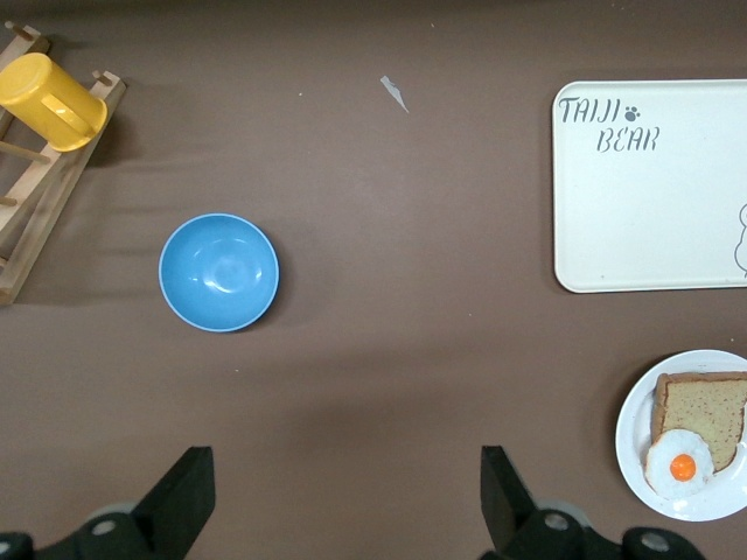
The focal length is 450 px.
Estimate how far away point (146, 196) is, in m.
0.550
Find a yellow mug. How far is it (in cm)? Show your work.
Pixel: (40, 92)
Opposite edges: (29, 126), (70, 77)
Apparent span = sqrt((70 - 29)^2 + (126 - 77)^2) = 64 px
Actual span: about 6.6 cm
Depth = focal length * actual span / apparent span = 450 * 6.6 / 64 = 46.4 cm
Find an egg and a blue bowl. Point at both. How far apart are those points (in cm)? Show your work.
Egg: at (678, 460), depth: about 55.5 cm
Blue bowl: at (218, 271), depth: about 54.7 cm
Difference across the image: about 61.2 cm
Depth difference = 55.5 - 54.7 = 0.8 cm
Straight-line distance = sqrt(difference across the image^2 + depth difference^2) = sqrt(61.2^2 + 0.8^2) = 61.2 cm
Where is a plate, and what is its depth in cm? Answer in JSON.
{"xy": [721, 498], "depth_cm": 57.2}
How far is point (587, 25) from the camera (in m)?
0.562
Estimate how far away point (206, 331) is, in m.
0.561
